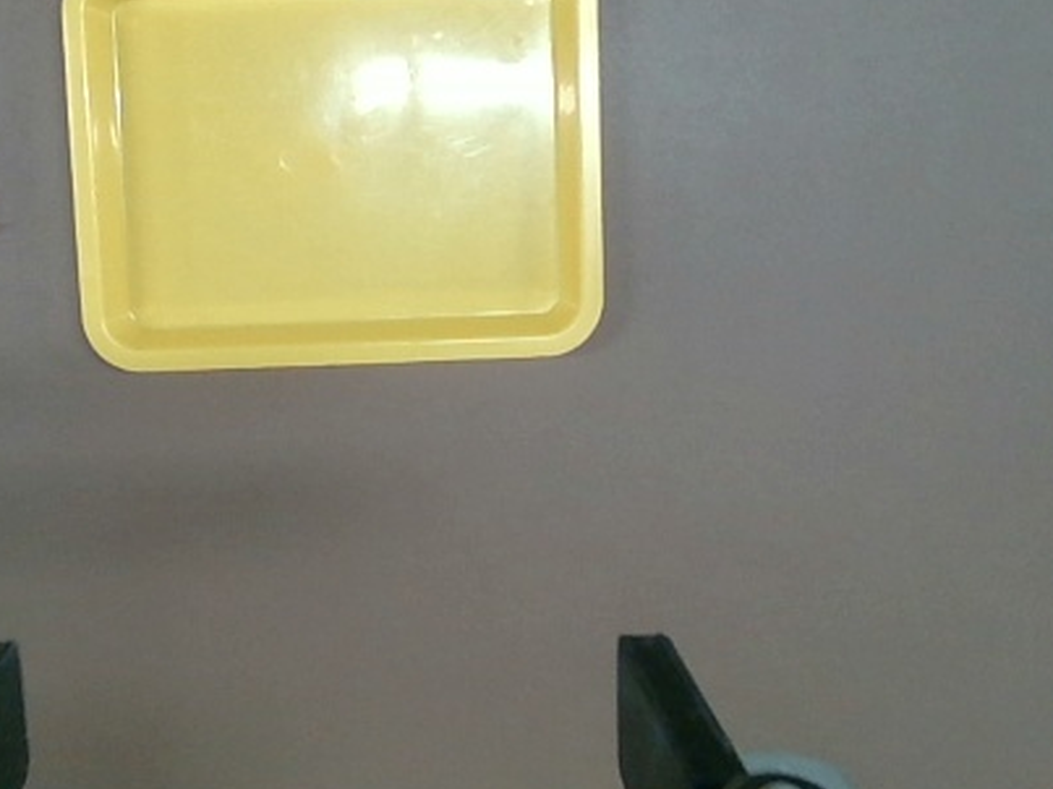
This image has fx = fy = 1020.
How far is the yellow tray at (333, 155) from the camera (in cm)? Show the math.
Physical span ~ 33.4 cm
Edges: (72, 164), (599, 143)
Span in pixels = sqrt((599 - 72)**2 + (164 - 143)**2) = 527 px
Distance = focal length * physical span / span in pixels = 1020 * 33.4 / 527 = 64.6 cm
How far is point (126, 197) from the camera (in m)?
0.667
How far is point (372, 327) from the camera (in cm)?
66.6
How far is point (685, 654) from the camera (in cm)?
68.8
